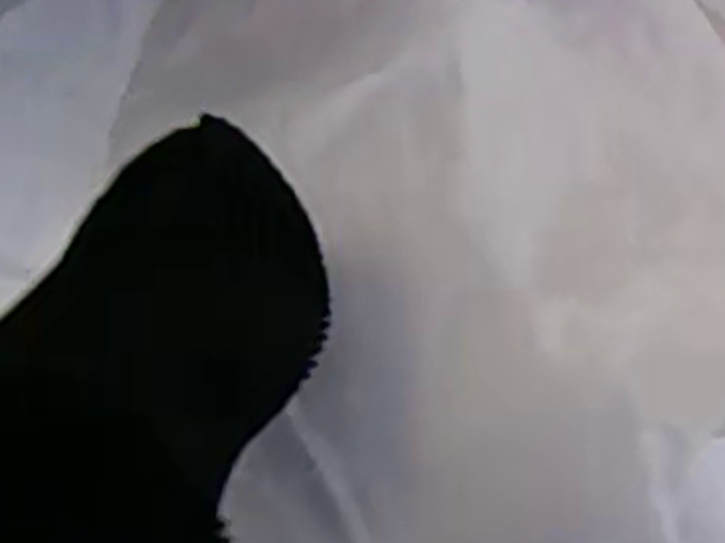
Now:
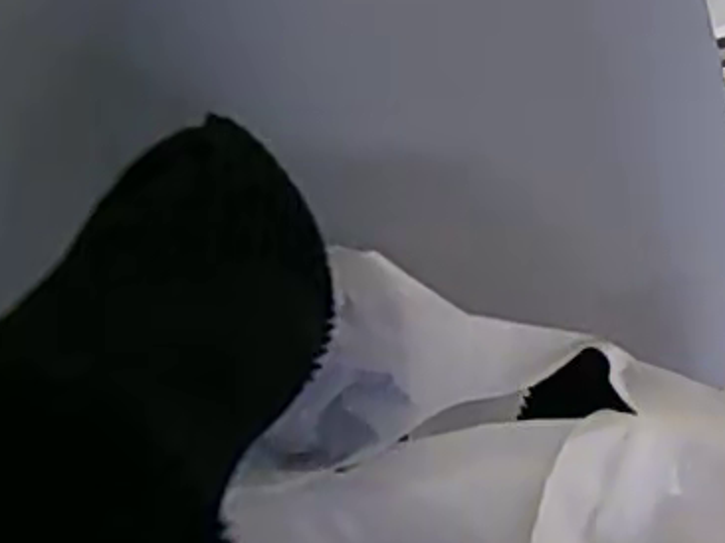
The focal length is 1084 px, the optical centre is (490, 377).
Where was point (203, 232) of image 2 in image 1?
on the gripper
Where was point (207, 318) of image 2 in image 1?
on the gripper
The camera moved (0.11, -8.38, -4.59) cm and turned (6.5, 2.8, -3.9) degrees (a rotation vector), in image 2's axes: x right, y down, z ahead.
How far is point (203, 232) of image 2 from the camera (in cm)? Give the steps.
Same point in image 1: it moves with the camera, so can't triangulate
Depth by eye ≈ 8.7 cm
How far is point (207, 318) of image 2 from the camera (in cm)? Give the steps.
Same point in image 1: it moves with the camera, so can't triangulate
Depth by eye ≈ 8.1 cm
